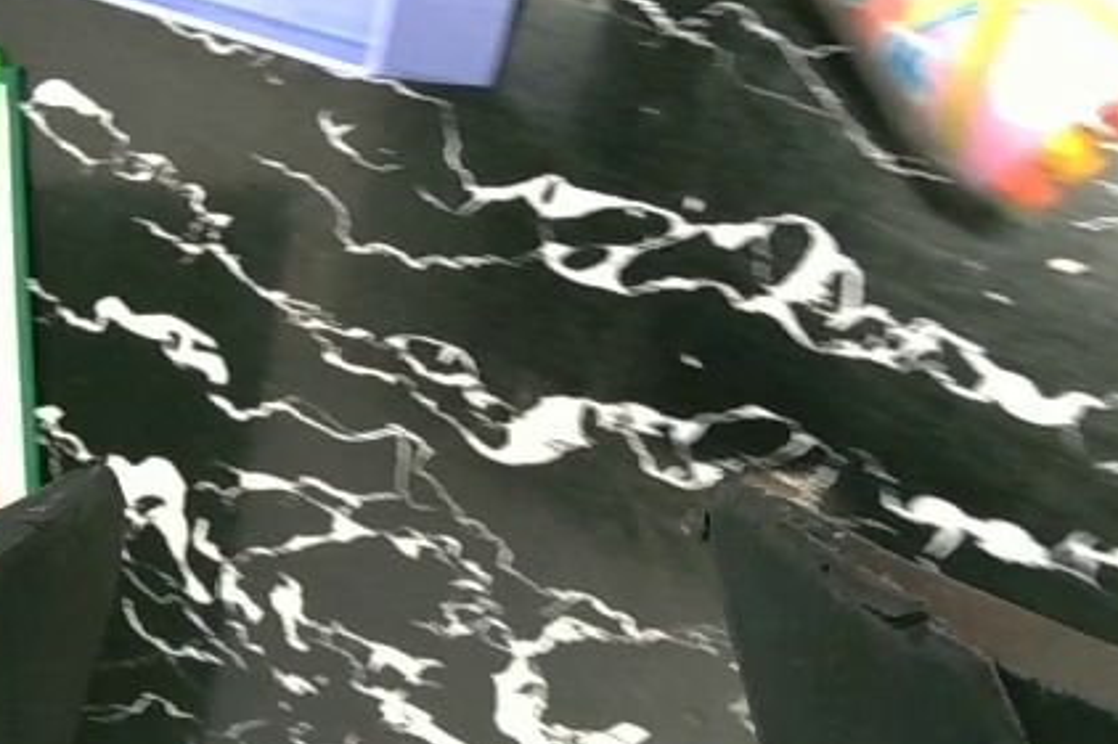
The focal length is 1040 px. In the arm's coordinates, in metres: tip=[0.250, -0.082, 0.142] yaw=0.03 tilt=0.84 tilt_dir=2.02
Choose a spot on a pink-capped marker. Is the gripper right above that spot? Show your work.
Pink-capped marker: pixel (1013, 41)
Spot straight below the gripper: (632, 391)
Offset right in the picture ≈ 0.079 m
Offset up in the picture ≈ 0.077 m
Picture right, in the arm's axes = (cos(yaw), sin(yaw)) = (cos(0.03), sin(0.03)) = (1.000, 0.030)
Picture up, in the arm's axes = (-sin(yaw), cos(yaw)) = (-0.030, 1.000)
Move = offset right × picture right + offset up × picture up = 0.079 × (1.000, 0.030) + 0.077 × (-0.030, 1.000) = (0.077, 0.079) m
Goal = tip + move = (0.250, -0.082) + (0.077, 0.079) = (0.327, -0.003) m
Length of the move = √(0.077² + 0.079²) = 0.110 m
Lined up (within 0.02 m)? 0.110 ≥ 0.02, so no
